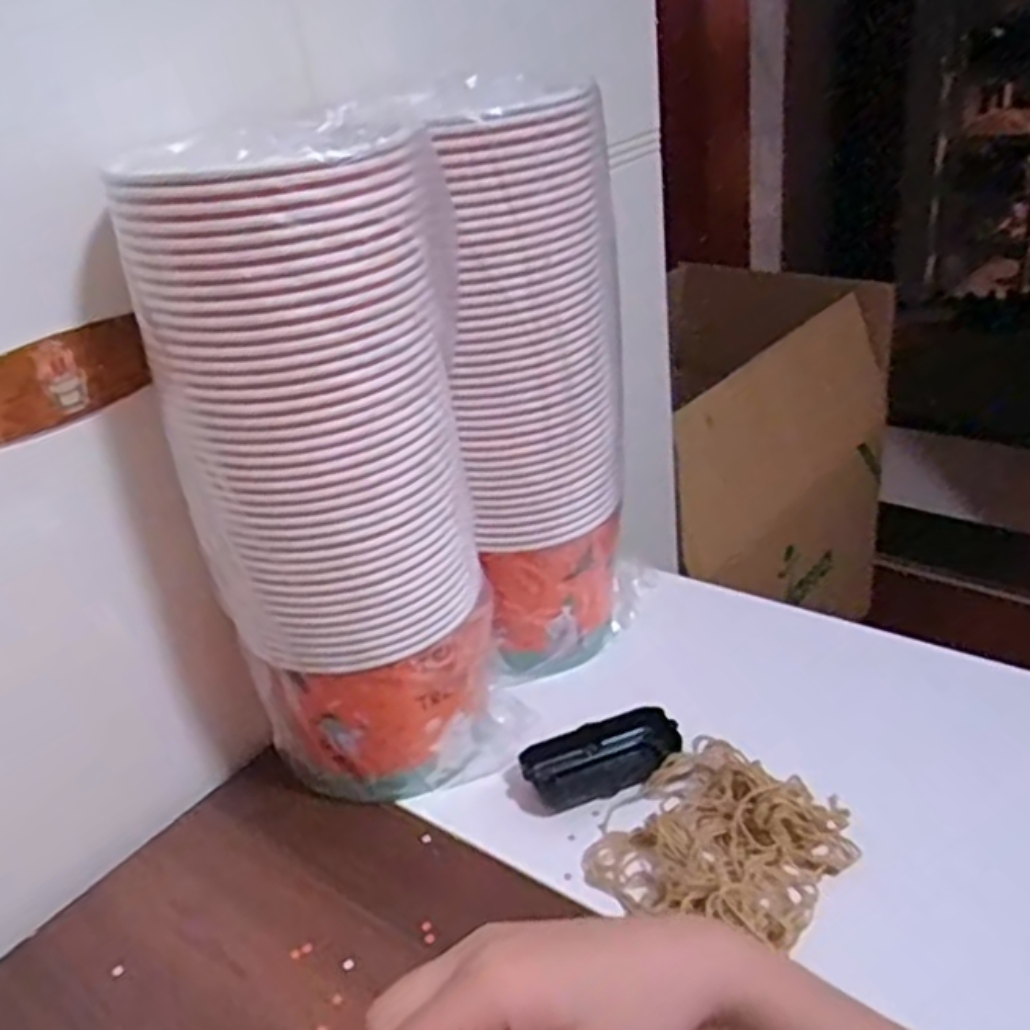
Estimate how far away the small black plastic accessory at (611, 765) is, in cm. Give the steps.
Endpoints: (527, 782), (677, 725)
Actual span ≈ 11.4 cm
Span in the image = √((677 - 527)² + (782 - 725)²) = 160 px
Focal length ≈ 920 px
Depth = focal length × actual span / span in the image = 920 × 11.4 / 160 = 65.5 cm
